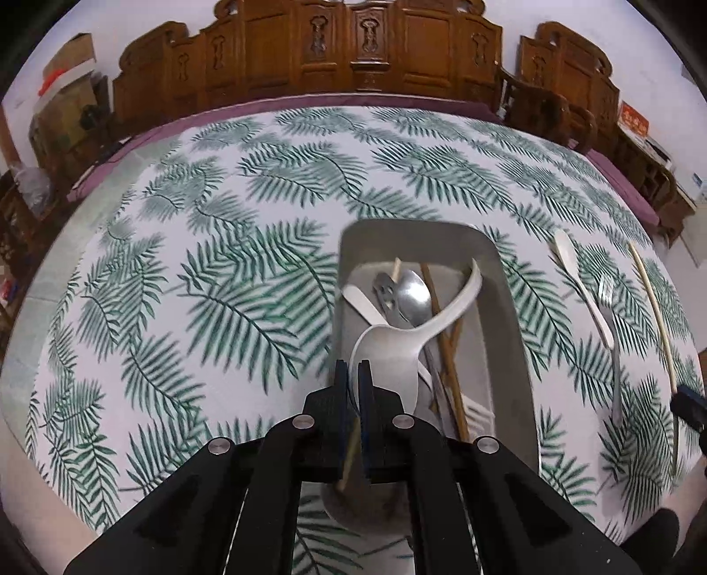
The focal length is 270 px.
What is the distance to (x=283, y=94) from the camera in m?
0.934

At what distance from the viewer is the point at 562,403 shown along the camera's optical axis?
17.2 cm

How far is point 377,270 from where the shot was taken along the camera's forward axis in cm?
24.2

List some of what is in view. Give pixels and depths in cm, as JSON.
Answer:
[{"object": "metal spoon", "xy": [413, 297], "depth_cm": 21.0}, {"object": "white handle", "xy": [363, 303], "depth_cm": 21.0}, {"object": "white soup spoon", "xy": [389, 350], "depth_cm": 16.4}, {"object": "grey metal tray", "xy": [504, 283], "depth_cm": 17.7}]

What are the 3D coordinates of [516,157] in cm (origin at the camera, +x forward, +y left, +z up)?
(39.7, -31.2, 27.3)

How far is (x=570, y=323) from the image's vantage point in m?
0.212

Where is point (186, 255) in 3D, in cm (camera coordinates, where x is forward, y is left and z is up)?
(26.3, 18.8, 5.2)

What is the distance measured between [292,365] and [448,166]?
0.344 m

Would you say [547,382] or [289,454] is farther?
[547,382]

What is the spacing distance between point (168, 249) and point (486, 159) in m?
0.498

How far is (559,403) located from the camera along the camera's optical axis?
0.172m

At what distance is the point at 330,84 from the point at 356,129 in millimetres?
798

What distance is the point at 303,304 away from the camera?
0.747 feet

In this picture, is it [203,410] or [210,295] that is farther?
[210,295]

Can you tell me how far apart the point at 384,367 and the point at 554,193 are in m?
0.432

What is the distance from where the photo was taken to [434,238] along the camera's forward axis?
21.9cm

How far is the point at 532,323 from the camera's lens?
0.215 metres
